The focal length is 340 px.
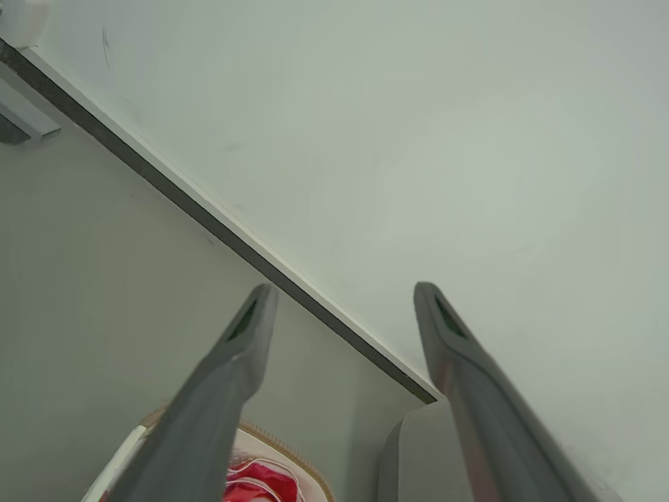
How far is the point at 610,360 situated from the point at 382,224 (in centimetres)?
66.5

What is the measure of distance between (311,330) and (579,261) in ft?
1.949

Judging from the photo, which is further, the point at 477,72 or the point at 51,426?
the point at 477,72

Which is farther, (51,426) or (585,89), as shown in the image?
(585,89)

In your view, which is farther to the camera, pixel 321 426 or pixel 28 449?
pixel 321 426

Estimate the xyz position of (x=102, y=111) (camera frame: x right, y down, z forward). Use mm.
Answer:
(-435, -262, 639)

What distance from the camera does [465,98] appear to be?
1.792 feet

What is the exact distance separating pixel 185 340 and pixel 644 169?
0.838 metres

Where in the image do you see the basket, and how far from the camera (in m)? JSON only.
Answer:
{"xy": [282, 450], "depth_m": 0.432}

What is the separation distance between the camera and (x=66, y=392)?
42.3cm

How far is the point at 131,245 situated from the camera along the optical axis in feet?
1.991

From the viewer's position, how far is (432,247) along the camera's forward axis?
0.701 meters

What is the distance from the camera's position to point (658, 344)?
743mm

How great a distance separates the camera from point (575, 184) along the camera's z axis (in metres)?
0.589

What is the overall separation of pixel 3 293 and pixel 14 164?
23.2 centimetres

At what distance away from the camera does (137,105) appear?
63.2 cm

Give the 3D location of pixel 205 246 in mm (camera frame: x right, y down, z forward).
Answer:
(-275, -9, 729)

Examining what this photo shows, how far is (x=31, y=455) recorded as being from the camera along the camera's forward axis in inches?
14.41
